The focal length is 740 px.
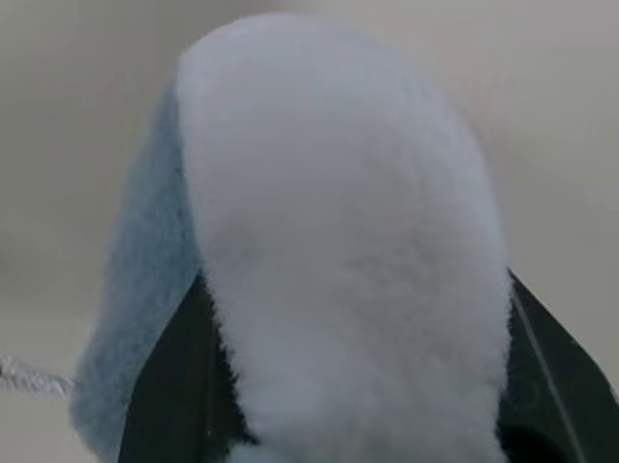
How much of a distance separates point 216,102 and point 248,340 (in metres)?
0.026

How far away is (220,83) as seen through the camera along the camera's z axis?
0.078 m

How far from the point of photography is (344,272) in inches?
2.61

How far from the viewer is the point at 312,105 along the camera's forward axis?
0.239ft

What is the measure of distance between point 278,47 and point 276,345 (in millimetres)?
36

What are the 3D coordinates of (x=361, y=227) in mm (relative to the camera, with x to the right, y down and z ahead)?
(4, 0, 67)

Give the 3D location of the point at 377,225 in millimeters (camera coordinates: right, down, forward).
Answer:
(6, -1, 67)

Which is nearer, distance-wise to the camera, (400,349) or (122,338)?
(400,349)

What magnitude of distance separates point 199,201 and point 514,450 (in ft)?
0.115

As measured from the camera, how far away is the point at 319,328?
64mm

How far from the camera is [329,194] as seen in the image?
68mm

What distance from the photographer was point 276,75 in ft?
0.253

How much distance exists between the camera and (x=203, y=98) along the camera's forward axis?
0.077m

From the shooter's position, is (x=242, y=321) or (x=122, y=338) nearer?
(x=242, y=321)

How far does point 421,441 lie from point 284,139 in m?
0.029

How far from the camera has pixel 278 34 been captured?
3.44 inches

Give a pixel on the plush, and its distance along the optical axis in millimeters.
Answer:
(323, 274), 66 millimeters
